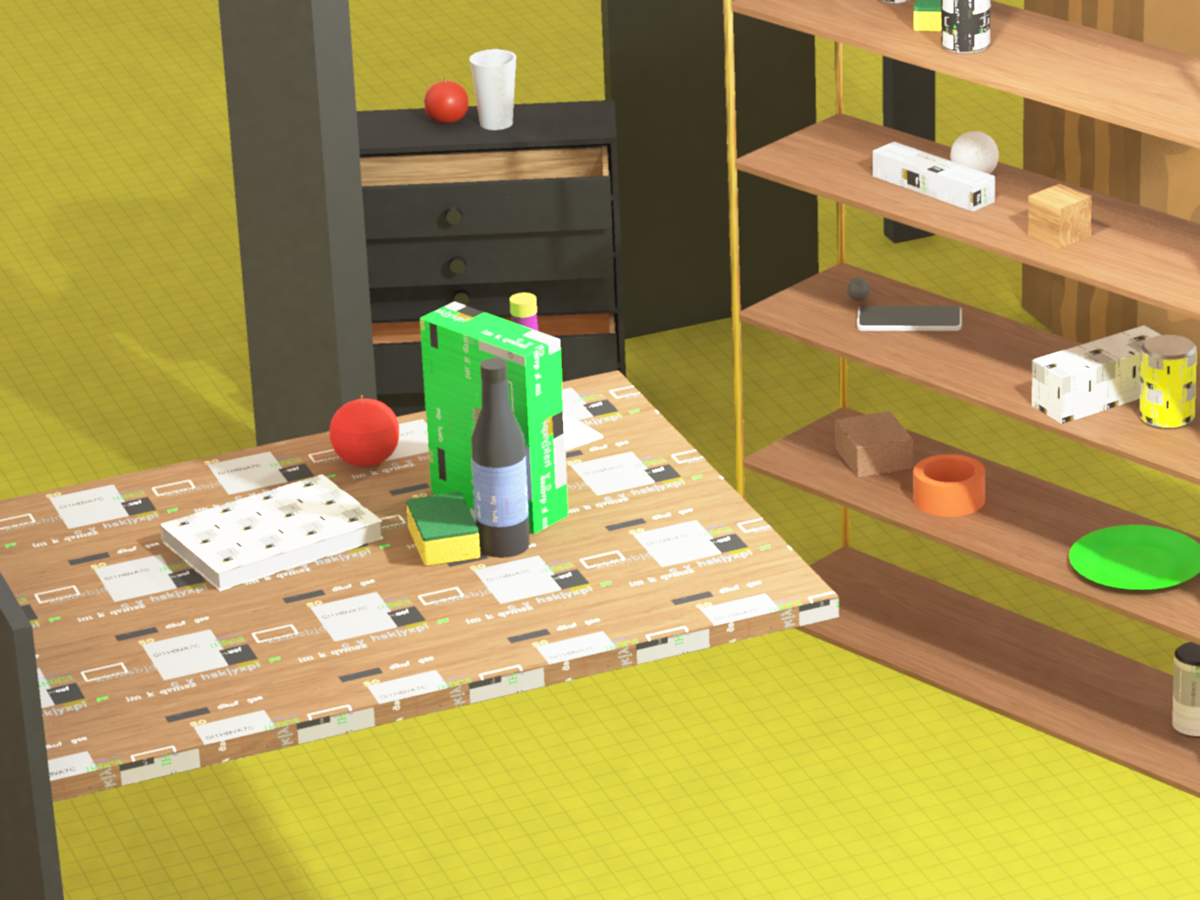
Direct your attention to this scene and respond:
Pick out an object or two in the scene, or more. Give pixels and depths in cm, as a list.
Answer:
- book (271,532): 466.3 cm
- bottle (499,468): 458.5 cm

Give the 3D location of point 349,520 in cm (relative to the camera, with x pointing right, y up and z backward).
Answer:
(-28.8, -8.1, -468.2)

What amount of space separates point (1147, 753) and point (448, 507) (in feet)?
4.651

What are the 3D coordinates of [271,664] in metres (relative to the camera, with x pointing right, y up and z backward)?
(-0.358, -0.234, -4.437)

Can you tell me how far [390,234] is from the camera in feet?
20.929

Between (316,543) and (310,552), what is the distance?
12 mm

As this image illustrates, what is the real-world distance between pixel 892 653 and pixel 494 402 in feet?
5.022

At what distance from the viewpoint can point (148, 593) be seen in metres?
4.593

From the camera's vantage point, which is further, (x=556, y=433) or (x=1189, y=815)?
(x=1189, y=815)

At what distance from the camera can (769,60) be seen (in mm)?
6850

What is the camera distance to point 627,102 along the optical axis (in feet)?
22.242

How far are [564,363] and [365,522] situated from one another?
6.214 ft

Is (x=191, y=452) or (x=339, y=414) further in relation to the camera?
(x=191, y=452)

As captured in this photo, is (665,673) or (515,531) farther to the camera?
(665,673)

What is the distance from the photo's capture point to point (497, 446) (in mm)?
4574

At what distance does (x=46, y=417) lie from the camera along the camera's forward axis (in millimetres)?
6787

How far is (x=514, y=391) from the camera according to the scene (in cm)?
461.6

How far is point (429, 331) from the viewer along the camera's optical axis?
4681 millimetres
